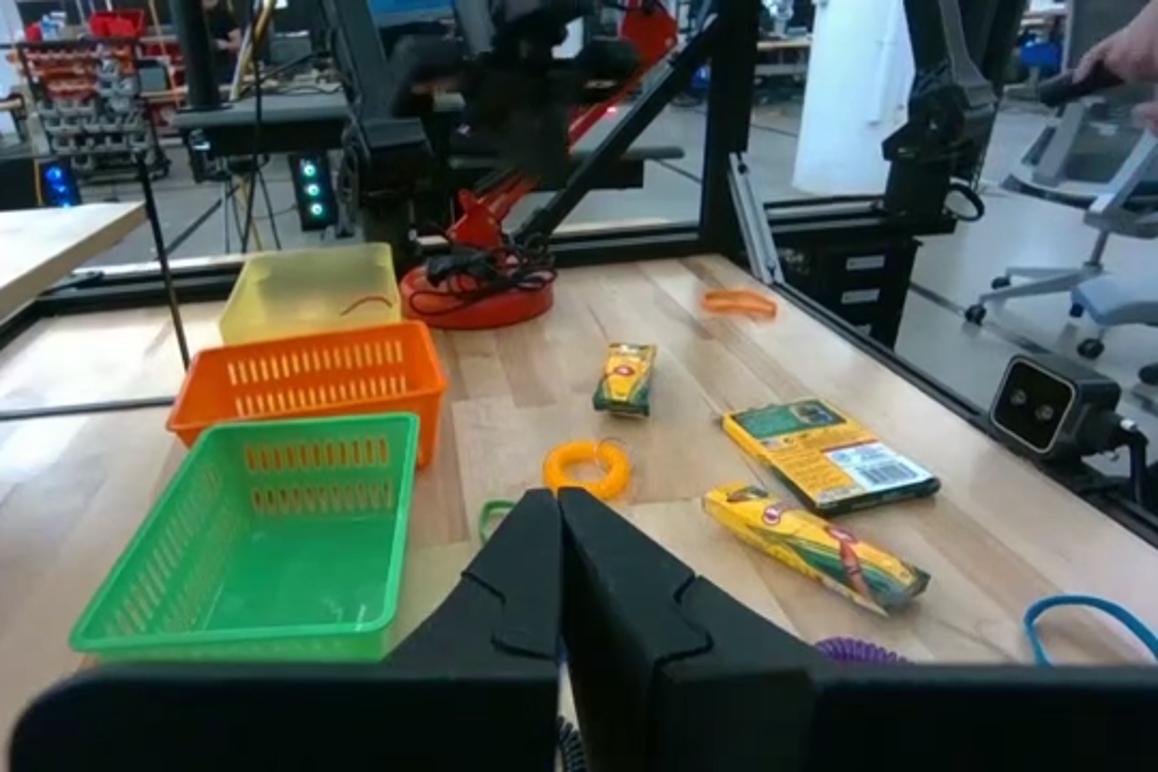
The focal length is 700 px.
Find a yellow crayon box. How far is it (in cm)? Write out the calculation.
Position in the image: (785, 532)
Edge pixels: (800, 571), (826, 521)
Size in the image = √((826 - 800)² + (571 - 521)²) = 56 px
Actual size ≈ 2.5 cm
Depth = focal length · actual size / size in the image = 700 · 2.5 / 56 = 31.2 cm
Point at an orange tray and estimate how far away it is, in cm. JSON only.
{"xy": [348, 372], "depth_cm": 47.7}
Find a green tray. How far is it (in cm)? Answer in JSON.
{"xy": [258, 571], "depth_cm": 34.5}
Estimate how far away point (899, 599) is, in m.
0.285
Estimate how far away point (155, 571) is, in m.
0.292
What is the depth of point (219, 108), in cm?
111.9
